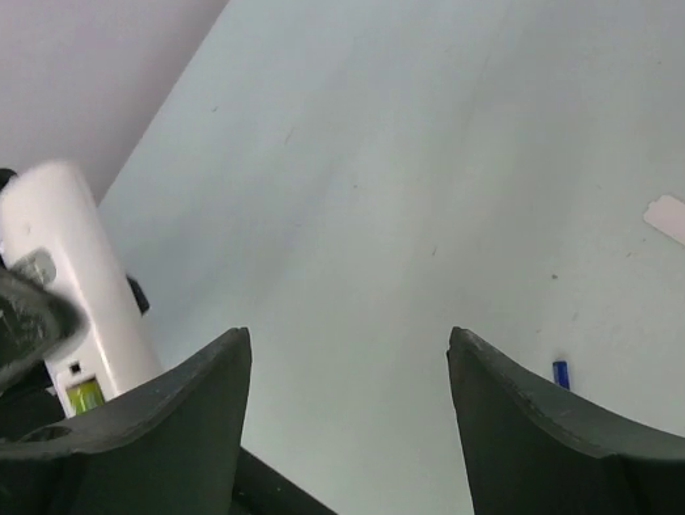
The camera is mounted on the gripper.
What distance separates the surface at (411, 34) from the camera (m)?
0.580 m
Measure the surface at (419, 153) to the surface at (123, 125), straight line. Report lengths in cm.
45.2 cm
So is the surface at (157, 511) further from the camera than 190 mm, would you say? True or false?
False
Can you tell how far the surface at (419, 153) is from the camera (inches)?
20.1 in
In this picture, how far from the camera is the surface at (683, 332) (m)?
0.357 m
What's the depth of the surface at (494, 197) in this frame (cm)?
45.8 cm
